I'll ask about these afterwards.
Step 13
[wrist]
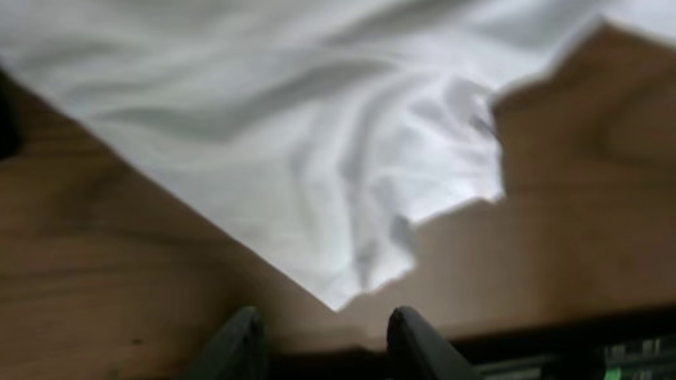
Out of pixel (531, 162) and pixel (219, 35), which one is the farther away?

pixel (531, 162)

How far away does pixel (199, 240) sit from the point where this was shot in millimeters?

about 250 mm

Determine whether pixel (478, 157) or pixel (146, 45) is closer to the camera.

pixel (146, 45)

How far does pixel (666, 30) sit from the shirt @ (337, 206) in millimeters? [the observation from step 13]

about 187 mm

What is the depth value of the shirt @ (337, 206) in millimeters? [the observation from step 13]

about 245 mm

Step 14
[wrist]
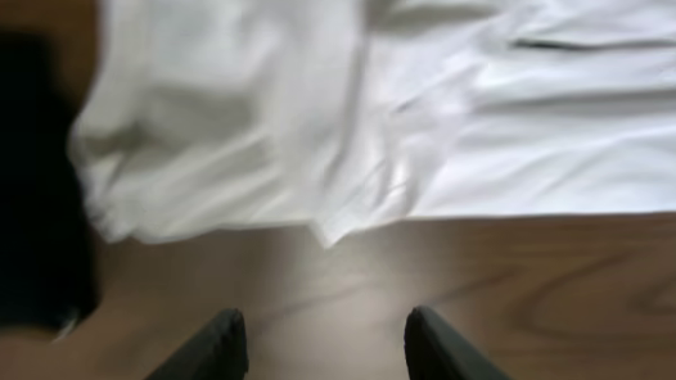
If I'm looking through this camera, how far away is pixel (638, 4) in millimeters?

about 248 mm

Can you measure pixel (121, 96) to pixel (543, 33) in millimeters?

about 253 mm

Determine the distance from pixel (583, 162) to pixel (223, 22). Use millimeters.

about 242 mm

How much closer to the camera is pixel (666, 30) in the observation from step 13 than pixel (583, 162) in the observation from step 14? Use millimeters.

73 mm

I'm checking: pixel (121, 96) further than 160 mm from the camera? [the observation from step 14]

yes

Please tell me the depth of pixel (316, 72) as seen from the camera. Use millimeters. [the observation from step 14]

about 244 mm

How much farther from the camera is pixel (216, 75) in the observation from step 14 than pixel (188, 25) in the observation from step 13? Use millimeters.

56 mm

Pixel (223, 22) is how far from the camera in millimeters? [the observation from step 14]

about 230 mm

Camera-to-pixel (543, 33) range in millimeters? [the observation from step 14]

about 249 mm

